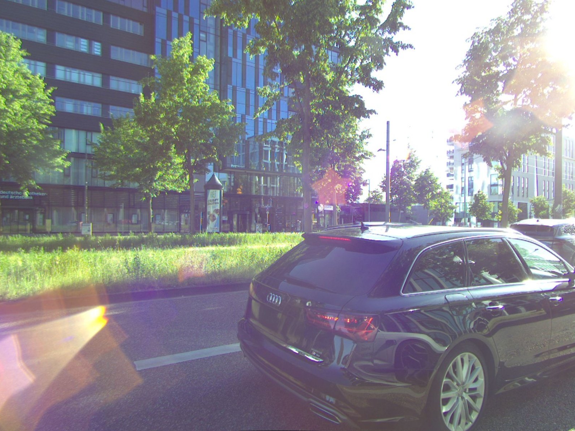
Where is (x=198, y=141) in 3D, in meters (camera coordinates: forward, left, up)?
(19.64, 4.94, 3.98)

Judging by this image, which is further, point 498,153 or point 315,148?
point 315,148

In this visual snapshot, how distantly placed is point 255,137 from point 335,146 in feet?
50.4

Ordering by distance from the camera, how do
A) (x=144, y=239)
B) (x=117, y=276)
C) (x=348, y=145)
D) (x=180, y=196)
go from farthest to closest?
1. (x=180, y=196)
2. (x=348, y=145)
3. (x=144, y=239)
4. (x=117, y=276)

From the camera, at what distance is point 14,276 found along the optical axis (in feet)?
21.4

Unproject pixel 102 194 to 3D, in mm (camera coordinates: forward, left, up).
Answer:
(39321, 20844, 2254)

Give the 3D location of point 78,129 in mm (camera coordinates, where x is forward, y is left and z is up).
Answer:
(38365, 22870, 9039)

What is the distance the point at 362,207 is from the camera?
4479 centimetres

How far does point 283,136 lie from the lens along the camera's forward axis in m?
9.43

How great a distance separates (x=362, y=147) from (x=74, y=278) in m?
20.1

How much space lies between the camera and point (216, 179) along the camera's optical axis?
1173 inches

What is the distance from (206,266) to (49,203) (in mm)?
37177

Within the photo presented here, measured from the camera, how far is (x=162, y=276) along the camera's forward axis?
23.3 ft

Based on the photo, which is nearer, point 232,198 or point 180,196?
point 180,196

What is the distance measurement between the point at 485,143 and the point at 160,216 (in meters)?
37.3

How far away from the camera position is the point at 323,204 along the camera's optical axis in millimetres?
54831

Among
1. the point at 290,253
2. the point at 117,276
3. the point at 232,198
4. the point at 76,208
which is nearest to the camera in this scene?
the point at 290,253

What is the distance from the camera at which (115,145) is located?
2837 cm

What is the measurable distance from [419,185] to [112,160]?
24104 millimetres

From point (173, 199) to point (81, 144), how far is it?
11293 mm

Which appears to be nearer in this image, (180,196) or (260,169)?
(180,196)

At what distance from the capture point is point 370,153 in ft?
80.1

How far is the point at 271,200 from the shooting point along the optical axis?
5028 cm
